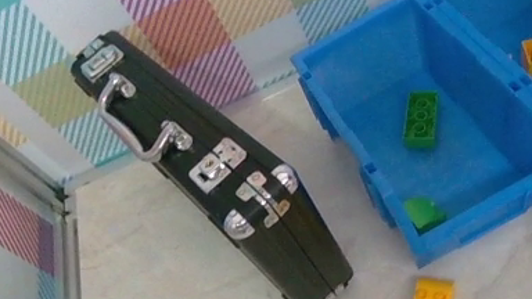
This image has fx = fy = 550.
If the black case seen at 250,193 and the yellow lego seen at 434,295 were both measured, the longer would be the black case.
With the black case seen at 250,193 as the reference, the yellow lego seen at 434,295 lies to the right in the picture.
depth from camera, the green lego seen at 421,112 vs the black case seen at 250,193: farther
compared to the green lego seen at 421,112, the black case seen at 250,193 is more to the left in this shot.
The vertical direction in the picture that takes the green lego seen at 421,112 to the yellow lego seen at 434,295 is down.
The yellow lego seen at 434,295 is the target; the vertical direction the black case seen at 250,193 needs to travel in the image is down.
